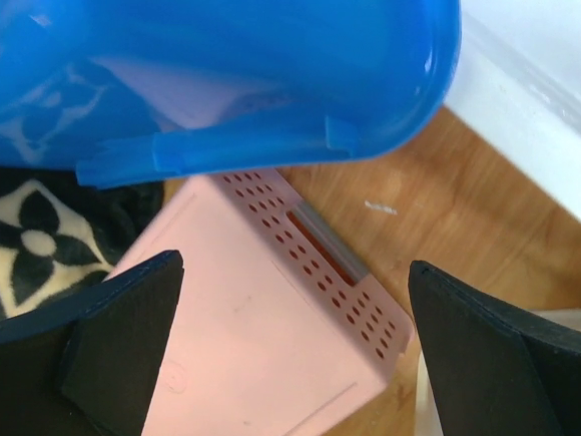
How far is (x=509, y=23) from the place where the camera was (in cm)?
25.7

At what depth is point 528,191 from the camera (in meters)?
0.267

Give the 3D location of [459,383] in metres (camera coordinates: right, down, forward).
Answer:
(0.045, 0.044, 0.102)

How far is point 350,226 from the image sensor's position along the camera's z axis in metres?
0.314

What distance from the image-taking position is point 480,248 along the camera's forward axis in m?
0.282

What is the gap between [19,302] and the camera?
30.7 centimetres

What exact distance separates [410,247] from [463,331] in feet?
0.676

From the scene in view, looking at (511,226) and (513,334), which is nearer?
(513,334)

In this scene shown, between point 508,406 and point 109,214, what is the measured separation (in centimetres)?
34.3

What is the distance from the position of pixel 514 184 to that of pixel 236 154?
0.194m

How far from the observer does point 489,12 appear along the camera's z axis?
0.260 metres

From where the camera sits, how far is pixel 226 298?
0.872 feet

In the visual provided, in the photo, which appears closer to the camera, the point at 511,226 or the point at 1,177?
the point at 511,226

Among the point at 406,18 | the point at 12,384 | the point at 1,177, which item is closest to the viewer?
the point at 12,384

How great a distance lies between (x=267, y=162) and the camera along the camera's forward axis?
0.656 feet

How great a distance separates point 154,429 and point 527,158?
312mm

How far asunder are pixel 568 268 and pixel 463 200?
83 millimetres

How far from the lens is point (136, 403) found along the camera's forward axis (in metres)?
0.112

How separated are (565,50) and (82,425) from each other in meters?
0.317

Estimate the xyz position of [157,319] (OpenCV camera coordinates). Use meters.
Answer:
(-0.043, 0.032, 0.126)

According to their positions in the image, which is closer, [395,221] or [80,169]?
[395,221]

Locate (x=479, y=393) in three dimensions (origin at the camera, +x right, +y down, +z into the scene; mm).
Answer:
(44, 41, 91)

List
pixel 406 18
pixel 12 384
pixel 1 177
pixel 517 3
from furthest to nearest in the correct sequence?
pixel 1 177, pixel 517 3, pixel 406 18, pixel 12 384
